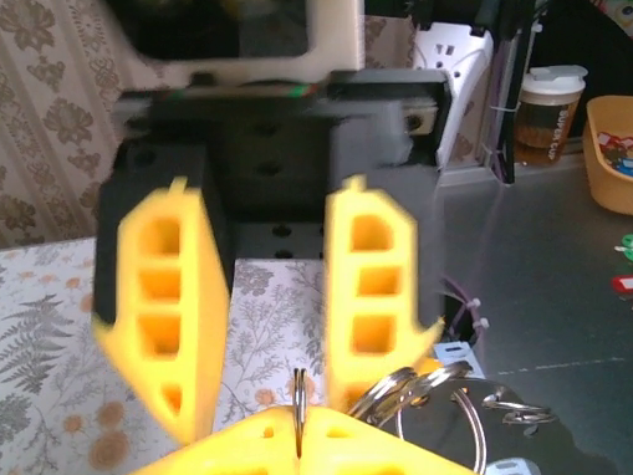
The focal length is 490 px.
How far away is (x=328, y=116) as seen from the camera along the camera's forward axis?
127 mm

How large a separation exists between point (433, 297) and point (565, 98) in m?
0.72

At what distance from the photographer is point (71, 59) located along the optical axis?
61.0 cm

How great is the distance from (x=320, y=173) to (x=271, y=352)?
42.9 cm

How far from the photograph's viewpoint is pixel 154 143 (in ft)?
0.42

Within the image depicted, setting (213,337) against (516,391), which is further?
(516,391)

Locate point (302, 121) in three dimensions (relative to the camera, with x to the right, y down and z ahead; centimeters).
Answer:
(-0.4, -3.0, 12.8)

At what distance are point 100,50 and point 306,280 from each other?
396mm

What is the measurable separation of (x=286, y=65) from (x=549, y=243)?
612mm

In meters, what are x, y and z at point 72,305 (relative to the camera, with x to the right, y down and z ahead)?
(-0.318, 0.088, 0.610)

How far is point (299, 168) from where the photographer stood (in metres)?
0.14

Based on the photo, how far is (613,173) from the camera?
0.65m

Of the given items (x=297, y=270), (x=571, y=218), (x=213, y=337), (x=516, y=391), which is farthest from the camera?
(x=571, y=218)

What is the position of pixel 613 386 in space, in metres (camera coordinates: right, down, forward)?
(0.296, 0.149, 0.492)

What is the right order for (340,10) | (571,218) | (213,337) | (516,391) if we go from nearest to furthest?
(340,10) < (213,337) < (516,391) < (571,218)

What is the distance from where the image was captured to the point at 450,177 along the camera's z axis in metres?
0.77

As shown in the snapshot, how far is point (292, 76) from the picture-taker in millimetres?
134

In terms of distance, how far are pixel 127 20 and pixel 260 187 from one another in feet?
0.19

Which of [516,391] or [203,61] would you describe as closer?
[203,61]

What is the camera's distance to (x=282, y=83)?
13.5 cm

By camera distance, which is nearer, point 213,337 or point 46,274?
point 213,337

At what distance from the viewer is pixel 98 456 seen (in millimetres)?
454

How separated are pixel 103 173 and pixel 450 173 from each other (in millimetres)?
534
